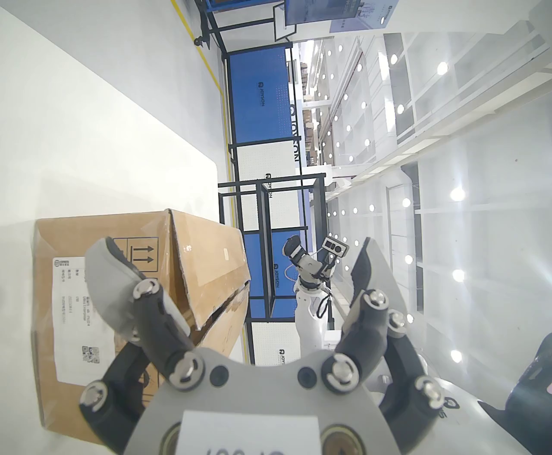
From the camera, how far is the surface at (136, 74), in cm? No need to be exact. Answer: Approx. 129 centimetres.
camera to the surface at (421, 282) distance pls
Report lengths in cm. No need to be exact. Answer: Approx. 492 centimetres.
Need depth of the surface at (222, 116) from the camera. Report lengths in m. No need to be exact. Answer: Approx. 2.93 metres.
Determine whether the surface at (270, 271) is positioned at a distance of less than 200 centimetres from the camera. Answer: Yes.
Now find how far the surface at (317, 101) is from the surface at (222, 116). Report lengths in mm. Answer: Approx. 4155 millimetres.
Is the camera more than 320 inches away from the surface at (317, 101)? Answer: No.
